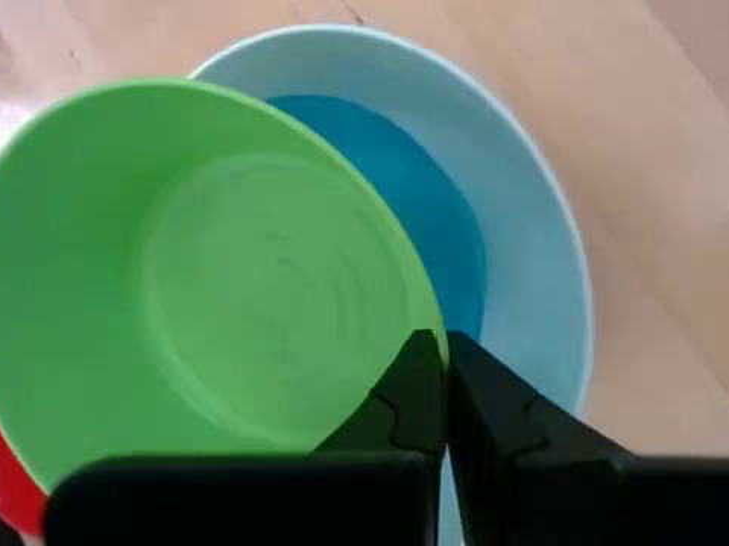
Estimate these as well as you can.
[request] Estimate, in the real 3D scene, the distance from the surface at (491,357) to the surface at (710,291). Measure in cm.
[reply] 10 cm
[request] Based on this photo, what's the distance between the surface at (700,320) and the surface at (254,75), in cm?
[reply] 15 cm
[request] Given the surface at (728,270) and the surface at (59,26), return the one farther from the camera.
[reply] the surface at (59,26)
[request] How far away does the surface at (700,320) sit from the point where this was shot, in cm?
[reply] 14 cm
